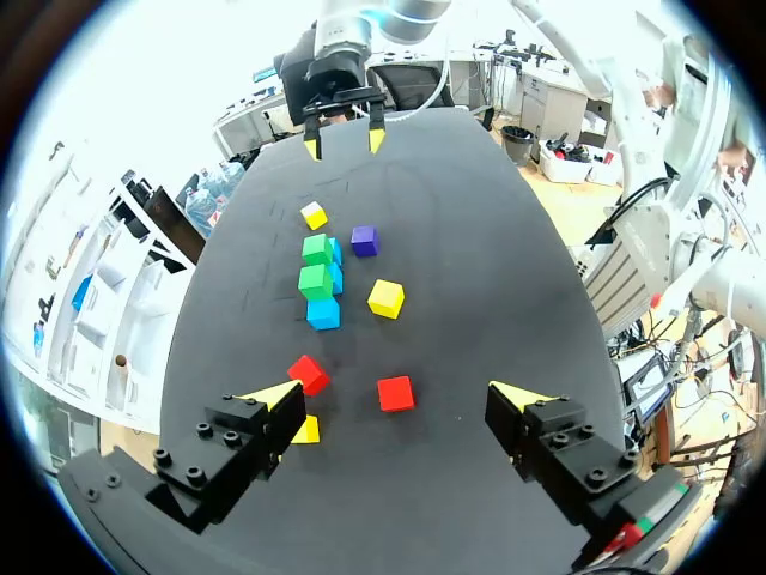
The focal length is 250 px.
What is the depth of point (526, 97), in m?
1.364
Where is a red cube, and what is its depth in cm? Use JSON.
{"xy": [395, 392], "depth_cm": 22.5}
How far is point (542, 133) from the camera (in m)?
1.389
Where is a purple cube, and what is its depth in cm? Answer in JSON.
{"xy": [365, 234], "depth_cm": 33.2}
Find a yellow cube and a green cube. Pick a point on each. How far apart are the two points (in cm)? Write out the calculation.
Yellow cube: pixel (387, 298), depth ~ 27.7 cm
Green cube: pixel (315, 282), depth ~ 26.6 cm
Difference across the image ~ 8.0 cm
Depth difference = 27.7 - 26.6 = 1.1 cm
Distance = sqrt(difference across the image**2 + depth difference**2) = sqrt(8.0**2 + 1.1**2) = 8.1 cm
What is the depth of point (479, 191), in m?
0.396
